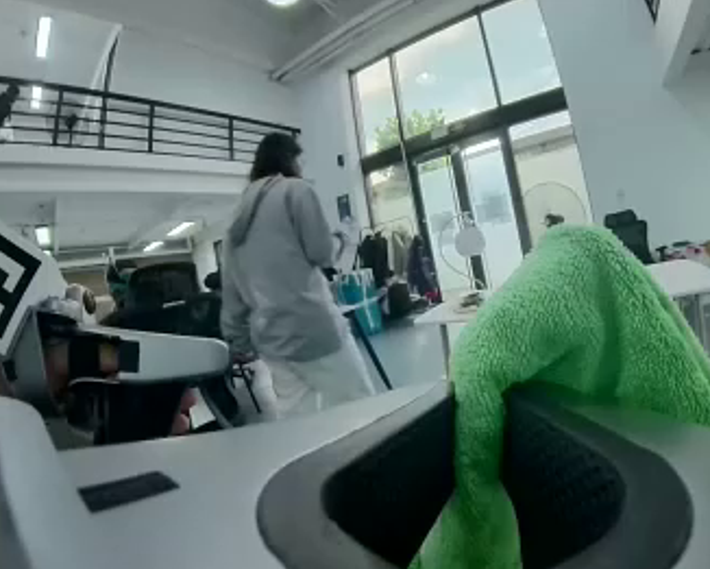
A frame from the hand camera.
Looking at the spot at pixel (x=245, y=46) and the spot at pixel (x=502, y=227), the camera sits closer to the spot at pixel (x=502, y=227).
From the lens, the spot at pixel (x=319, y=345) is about 1.28 m away.
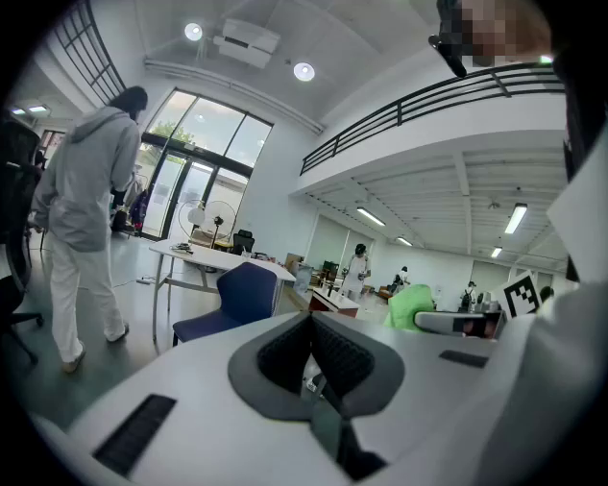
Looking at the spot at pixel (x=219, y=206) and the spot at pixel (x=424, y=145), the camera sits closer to the spot at pixel (x=424, y=145).
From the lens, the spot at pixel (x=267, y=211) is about 3.97 m away.
